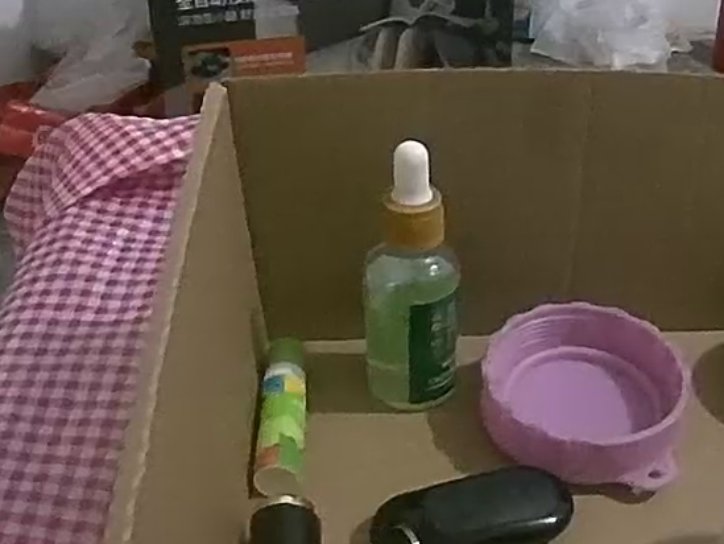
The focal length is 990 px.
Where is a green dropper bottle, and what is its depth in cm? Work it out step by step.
Pixel: (412, 303)
Endpoints: (363, 275), (459, 275)
Span in pixels = 459 − 363 = 96 px
Physical span ≈ 3.3 cm
Distance = focal length × physical span / span in pixels = 990 × 3.3 / 96 = 34.0 cm
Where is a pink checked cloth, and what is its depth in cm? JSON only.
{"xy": [27, 461], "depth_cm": 33.3}
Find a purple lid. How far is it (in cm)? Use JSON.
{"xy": [583, 398], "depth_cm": 36.2}
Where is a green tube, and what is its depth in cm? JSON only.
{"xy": [280, 415], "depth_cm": 34.6}
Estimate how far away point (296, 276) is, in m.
0.365
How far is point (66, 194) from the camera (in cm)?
45.1
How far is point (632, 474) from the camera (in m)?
0.334
